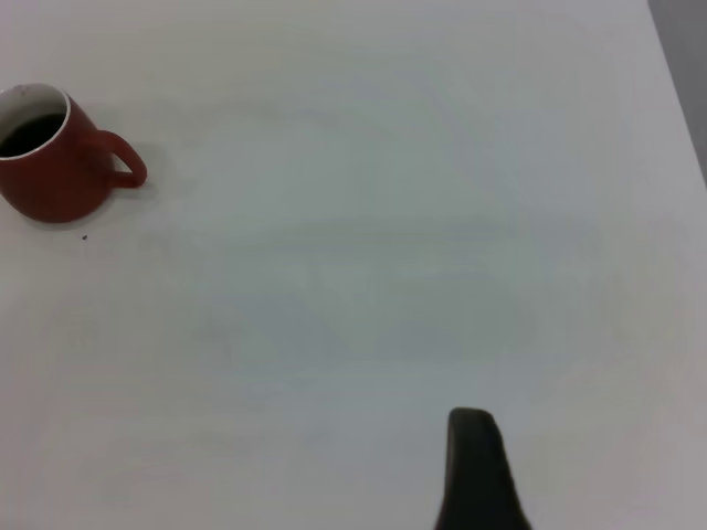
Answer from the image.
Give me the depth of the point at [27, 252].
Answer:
Roughly 22.2 inches
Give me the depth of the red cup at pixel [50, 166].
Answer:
Roughly 20.4 inches
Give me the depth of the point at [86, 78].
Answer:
Roughly 26.1 inches
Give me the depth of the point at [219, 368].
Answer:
Roughly 19.9 inches
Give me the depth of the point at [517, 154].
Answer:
Roughly 23.3 inches
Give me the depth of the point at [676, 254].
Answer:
Roughly 21.1 inches
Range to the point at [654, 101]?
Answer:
Roughly 24.2 inches
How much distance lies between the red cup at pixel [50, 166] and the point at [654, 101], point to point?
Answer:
Roughly 20.5 inches
